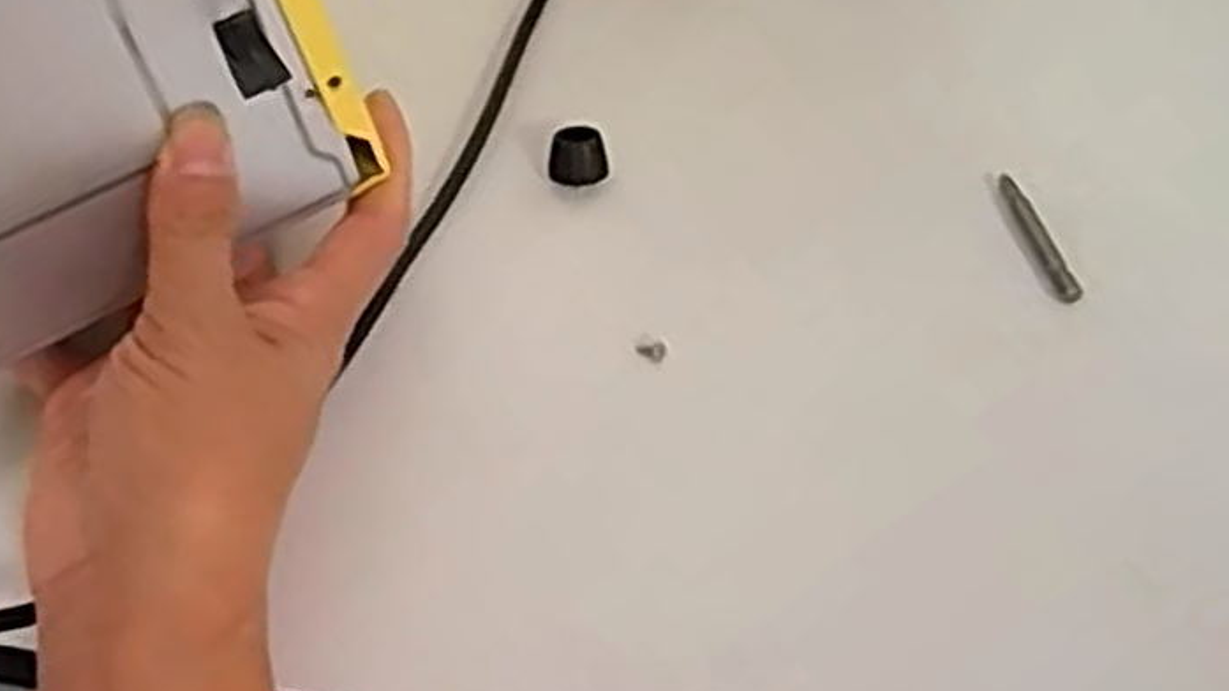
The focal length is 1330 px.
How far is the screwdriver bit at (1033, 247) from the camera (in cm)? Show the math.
Edges: (997, 175), (1074, 304)
Physical span ≈ 4.4 cm
Apparent span = √((1074 − 997)² + (304 − 175)²) = 150 px
Depth = focal length × physical span ÷ apparent span = 1330 × 4.4 ÷ 150 = 39.0 cm
